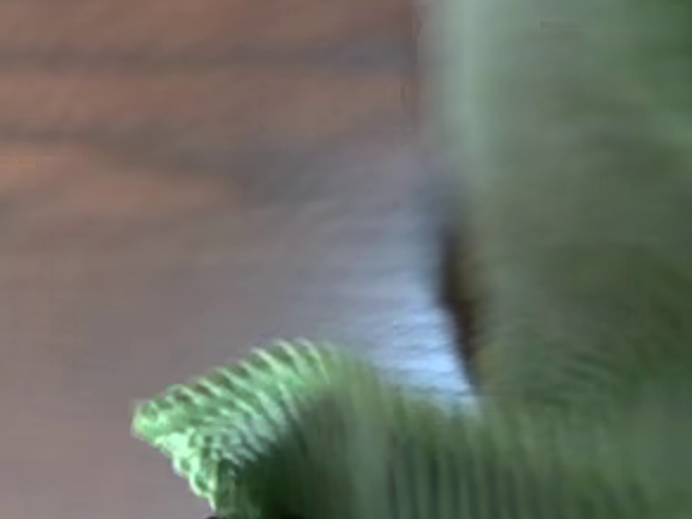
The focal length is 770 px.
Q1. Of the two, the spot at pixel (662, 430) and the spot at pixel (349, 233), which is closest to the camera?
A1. spot at pixel (662, 430)

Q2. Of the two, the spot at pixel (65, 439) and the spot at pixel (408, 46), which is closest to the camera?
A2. spot at pixel (408, 46)

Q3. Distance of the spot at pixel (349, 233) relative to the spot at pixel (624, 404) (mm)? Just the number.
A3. 47

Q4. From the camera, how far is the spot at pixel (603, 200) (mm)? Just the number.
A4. 93

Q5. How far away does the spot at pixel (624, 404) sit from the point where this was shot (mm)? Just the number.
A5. 97

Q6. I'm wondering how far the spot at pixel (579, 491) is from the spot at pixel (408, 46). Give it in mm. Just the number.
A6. 63

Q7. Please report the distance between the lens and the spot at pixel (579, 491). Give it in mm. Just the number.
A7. 101

